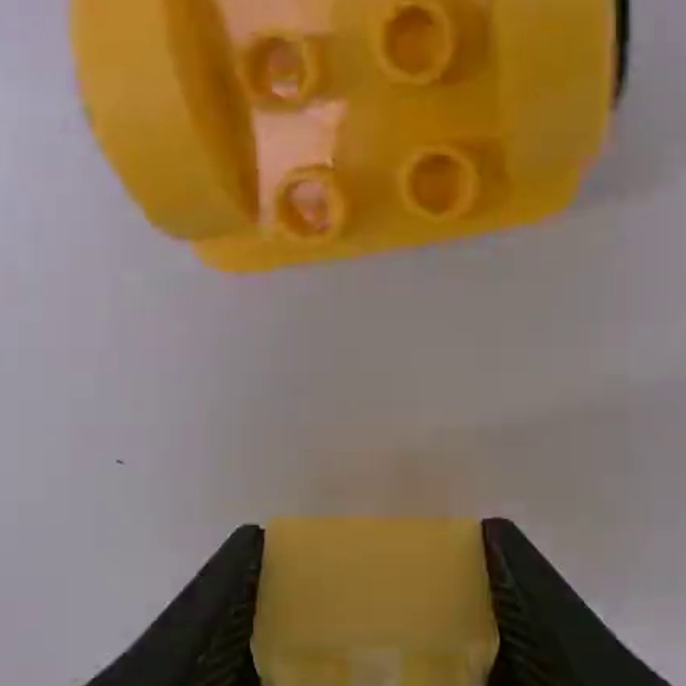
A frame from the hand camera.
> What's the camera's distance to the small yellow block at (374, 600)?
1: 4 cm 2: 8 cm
2
